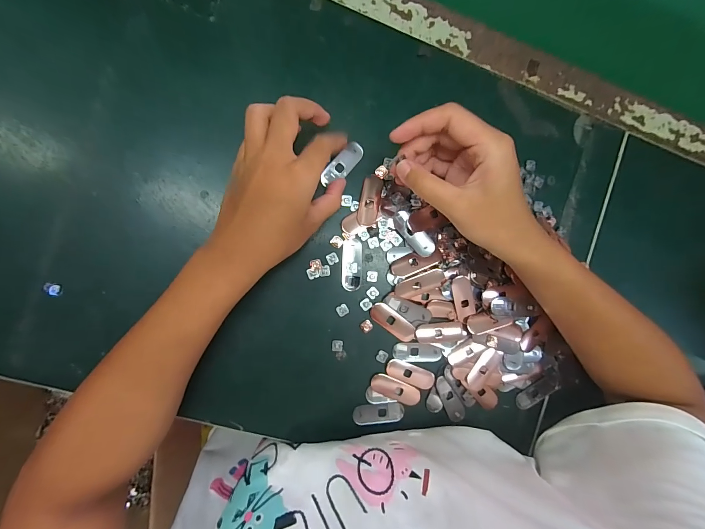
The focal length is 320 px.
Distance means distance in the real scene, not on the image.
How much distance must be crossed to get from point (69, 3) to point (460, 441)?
50.2cm

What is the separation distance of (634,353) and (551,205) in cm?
15.3

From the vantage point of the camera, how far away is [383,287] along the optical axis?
1.016 ft

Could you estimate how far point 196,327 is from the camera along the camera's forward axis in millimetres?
242

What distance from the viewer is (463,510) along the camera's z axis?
0.211 meters

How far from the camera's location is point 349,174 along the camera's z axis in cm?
30.0

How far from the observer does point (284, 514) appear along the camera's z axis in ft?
0.786

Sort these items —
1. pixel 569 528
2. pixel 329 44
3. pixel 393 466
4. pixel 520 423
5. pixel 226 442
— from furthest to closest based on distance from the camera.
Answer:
pixel 226 442, pixel 520 423, pixel 329 44, pixel 393 466, pixel 569 528

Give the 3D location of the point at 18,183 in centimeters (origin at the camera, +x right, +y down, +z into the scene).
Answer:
(-27.4, -6.7, 26.5)

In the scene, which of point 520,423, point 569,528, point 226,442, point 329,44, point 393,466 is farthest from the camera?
point 226,442

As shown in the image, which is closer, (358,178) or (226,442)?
(358,178)

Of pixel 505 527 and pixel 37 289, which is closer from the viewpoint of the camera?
pixel 505 527

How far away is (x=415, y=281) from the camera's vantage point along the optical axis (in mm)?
311

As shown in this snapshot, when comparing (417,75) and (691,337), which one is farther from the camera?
(691,337)

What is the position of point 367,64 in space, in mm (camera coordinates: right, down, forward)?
(14, -189, 305)

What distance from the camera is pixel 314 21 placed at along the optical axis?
29.5 cm

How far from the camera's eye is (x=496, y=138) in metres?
0.214

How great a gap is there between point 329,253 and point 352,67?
0.576 feet

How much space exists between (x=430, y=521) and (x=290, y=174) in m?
0.253

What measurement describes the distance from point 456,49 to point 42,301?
0.434 m

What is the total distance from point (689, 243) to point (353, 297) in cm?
38.8

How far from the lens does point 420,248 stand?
0.306m

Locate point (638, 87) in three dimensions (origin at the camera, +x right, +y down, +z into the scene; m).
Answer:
(0.409, -0.253, 0.463)
